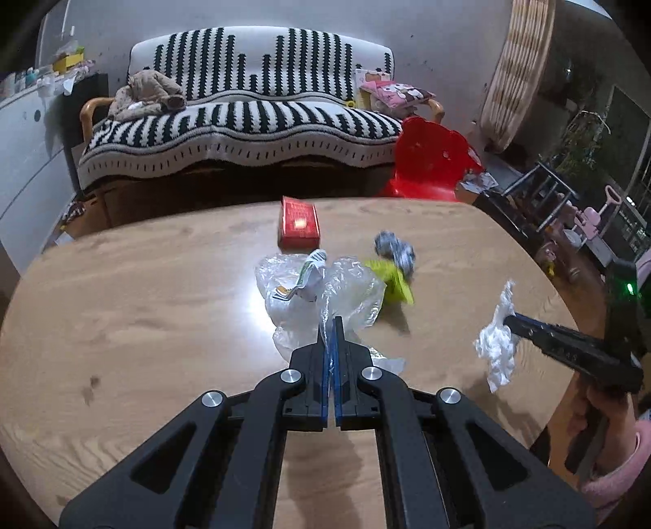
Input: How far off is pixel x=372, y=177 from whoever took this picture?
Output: 106.9 centimetres
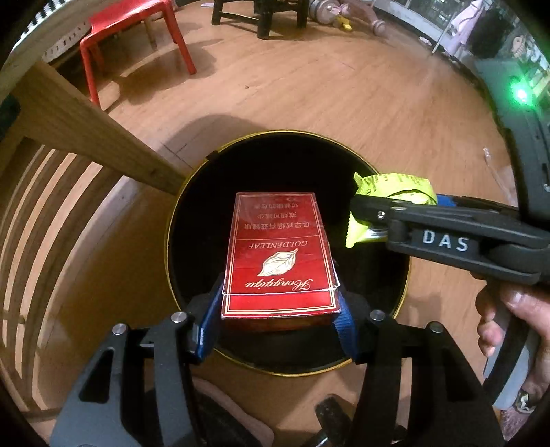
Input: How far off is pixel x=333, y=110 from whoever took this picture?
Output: 60.0 centimetres
